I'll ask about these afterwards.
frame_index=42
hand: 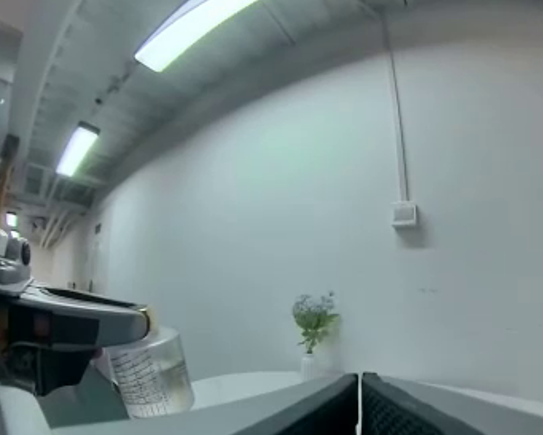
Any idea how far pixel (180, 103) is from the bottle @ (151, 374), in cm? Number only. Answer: 232.6
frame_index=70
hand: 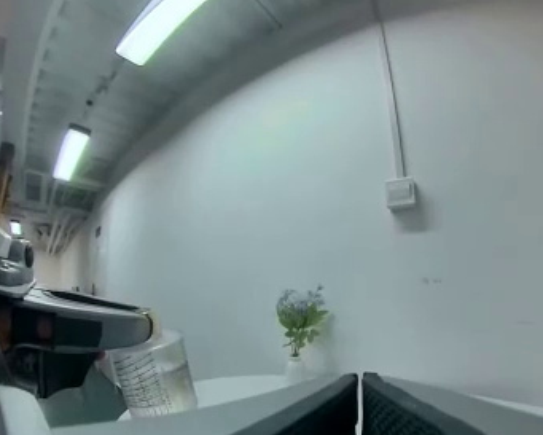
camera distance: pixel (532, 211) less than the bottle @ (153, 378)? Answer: No.
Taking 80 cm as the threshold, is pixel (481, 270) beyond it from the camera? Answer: No.
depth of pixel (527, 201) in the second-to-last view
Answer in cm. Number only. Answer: 46.2
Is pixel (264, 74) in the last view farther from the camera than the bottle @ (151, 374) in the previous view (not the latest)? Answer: Yes.
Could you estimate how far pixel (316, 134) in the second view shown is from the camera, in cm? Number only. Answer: 91.9
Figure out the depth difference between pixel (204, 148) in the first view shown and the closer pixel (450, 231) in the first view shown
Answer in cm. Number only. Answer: 105.8
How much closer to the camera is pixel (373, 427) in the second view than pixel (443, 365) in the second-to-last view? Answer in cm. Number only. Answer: 44.2
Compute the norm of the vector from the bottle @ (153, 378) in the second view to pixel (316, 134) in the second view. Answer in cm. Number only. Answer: 90.7
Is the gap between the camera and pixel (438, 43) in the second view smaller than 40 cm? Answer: No.
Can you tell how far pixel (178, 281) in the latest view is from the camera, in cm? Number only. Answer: 139.1
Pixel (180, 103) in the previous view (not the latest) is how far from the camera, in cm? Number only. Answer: 210.4
